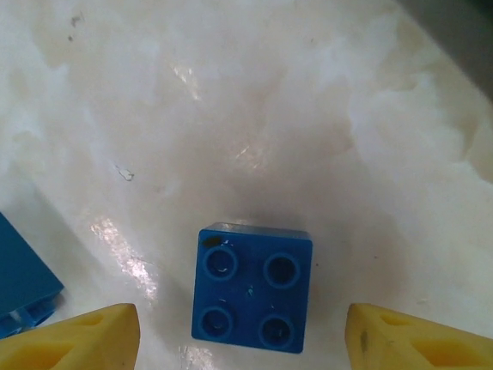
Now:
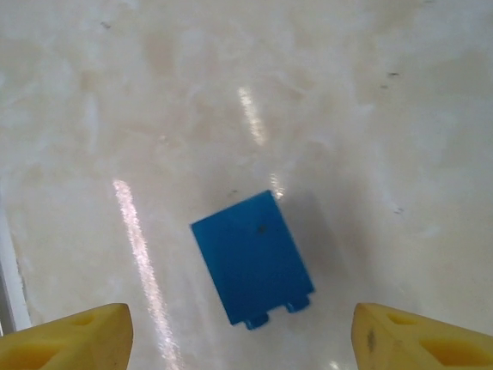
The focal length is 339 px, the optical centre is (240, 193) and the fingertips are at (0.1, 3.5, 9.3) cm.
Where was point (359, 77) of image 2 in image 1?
[41, 38]
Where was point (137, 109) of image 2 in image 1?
out of view
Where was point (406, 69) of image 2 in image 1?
[86, 8]
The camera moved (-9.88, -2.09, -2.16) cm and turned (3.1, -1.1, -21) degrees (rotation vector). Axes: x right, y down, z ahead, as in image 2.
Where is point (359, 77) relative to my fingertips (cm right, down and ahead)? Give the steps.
Same point in image 1: (41, 38)
Lens distortion: small
Corrected for the turn = (41, 38) rotated by (-3.1, 1.1, 21) degrees = (118, 4)
Disparity in x = 118 - 359 = -241 px
Pixels from centre = 118 - 240 = -122 px
Depth = (focal length * move right - pixels from centre * move ahead) / disparity = (339 * (-9.88) - (-122) * (-2.16)) / (-241) = (-3349.32 - 263.52) / (-241) = -3612.84 / (-241) = 15.0 cm
Right of the camera = (x - centre x) * depth / focal length = (359 - 240) * 15.0 / 339 = 5.3 cm
Down from the camera = (y - centre y) * depth / focal length = (77 - 193) * 15.0 / 339 = -5.1 cm
Offset = (right, down, depth) - fingertips = (5.3, -5.1, 15.0) - (0.1, 3.5, 9.3) = (5.2, -8.6, 5.7) cm
Between the fingers? no
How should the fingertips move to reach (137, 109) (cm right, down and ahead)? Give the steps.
Same point in image 1: out of view, so can't triangulate
Depth ~ 16.1 cm
Right of the camera = (x - centre x) * depth / focal length = (137 - 240) * 16.1 / 339 = -4.9 cm
Down from the camera = (y - centre y) * depth / focal length = (109 - 193) * 16.1 / 339 = -4.0 cm
Offset = (right, down, depth) - fingertips = (-4.9, -4.0, 16.1) - (0.1, 3.5, 9.3) = (-5.0, -7.5, 6.8) cm
Between the fingers? no
